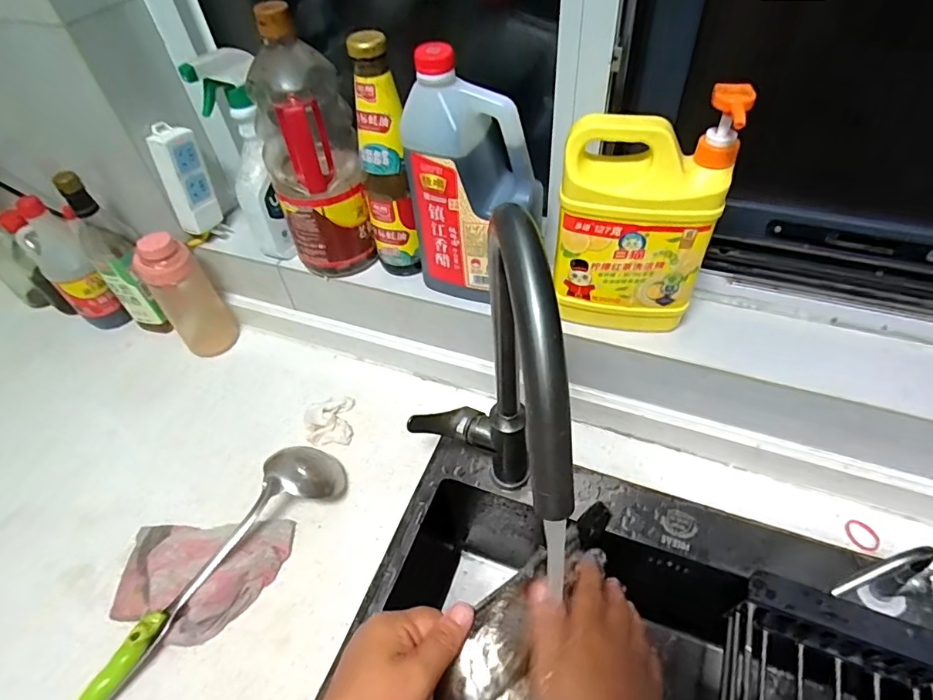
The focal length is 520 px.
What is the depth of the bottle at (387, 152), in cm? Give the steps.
Edges: (367, 29), (398, 275)
Actual span ≈ 27.5 cm
Span in pixels = √((398 - 367)² + (275 - 29)²) = 248 px
Distance from the camera = focal length · actual span / span in pixels = 520 · 27.5 / 248 = 57.7 cm
